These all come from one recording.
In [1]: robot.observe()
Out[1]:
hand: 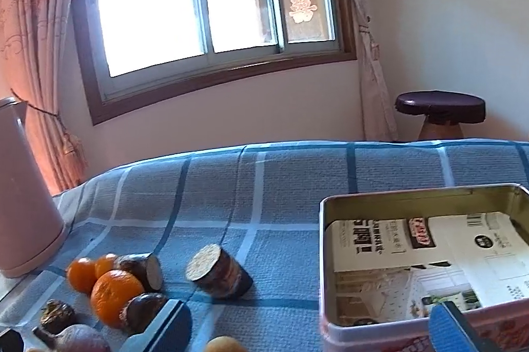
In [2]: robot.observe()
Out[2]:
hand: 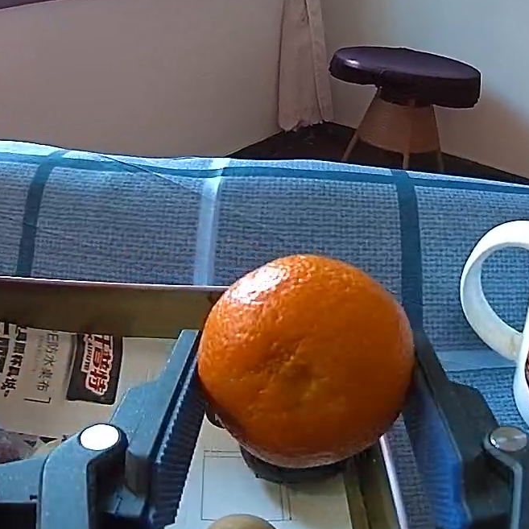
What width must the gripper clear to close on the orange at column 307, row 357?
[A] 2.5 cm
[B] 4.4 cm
[B]
